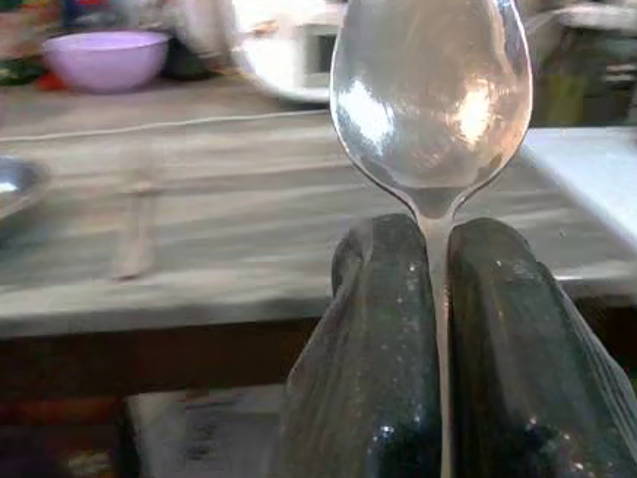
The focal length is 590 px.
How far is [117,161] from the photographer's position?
0.579 meters

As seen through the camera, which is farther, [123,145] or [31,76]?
[31,76]

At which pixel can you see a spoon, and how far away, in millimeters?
(431,67), 114 millimeters

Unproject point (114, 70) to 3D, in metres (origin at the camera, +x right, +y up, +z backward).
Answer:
(-0.263, 0.220, -0.786)

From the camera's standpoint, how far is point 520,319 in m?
0.066

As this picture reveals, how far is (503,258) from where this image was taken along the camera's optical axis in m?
0.078

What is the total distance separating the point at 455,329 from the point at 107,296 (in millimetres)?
330

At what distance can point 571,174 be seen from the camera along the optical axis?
56.5cm

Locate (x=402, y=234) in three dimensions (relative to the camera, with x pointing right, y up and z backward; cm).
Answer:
(1.3, 0.1, -9.3)

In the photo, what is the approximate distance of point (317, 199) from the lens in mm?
495

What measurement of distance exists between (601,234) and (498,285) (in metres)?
0.418

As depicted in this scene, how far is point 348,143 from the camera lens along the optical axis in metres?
0.120

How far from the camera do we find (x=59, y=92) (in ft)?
2.751

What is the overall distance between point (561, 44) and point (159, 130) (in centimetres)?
58.5

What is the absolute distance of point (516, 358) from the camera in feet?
0.201

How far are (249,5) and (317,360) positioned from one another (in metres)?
0.728

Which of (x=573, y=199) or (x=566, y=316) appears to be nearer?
(x=566, y=316)

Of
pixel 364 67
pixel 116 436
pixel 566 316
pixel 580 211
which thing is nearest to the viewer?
pixel 566 316
